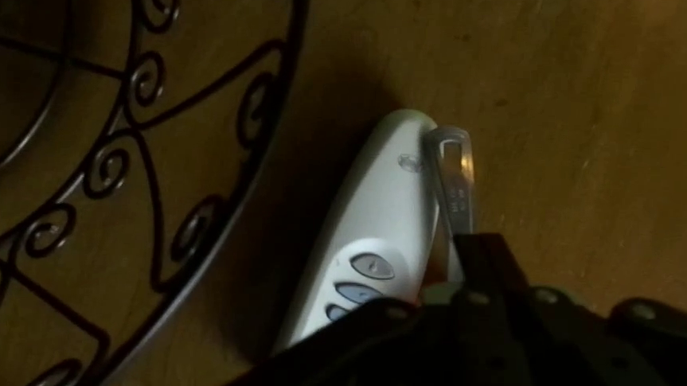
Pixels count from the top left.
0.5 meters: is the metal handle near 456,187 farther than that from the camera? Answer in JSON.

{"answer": false}

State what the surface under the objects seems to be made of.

wood

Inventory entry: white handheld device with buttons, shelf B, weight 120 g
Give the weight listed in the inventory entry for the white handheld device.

120 g

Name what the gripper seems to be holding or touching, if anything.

a slim grey metal handle

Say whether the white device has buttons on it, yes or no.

yes

